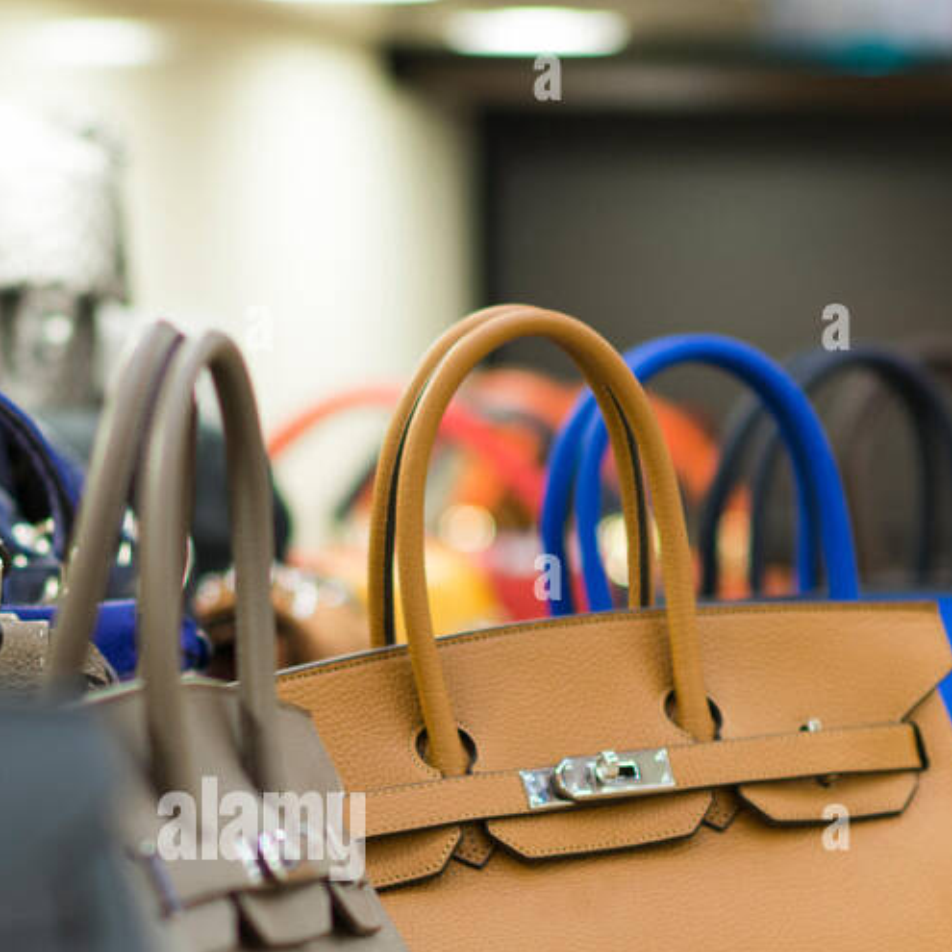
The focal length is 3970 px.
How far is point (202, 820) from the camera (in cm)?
119.7
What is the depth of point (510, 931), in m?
1.383
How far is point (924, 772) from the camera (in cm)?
146.3
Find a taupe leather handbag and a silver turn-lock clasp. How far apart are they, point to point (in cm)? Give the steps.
Taupe leather handbag: at (218, 937), depth: about 118.9 cm
Silver turn-lock clasp: at (597, 777), depth: about 139.8 cm
Difference in the image plane: about 14.3 cm
Depth difference = 139.8 - 118.9 = 20.9 cm
Total distance = sqrt(difference in the image plane^2 + depth difference^2) = sqrt(14.3^2 + 20.9^2) = 25.3 cm
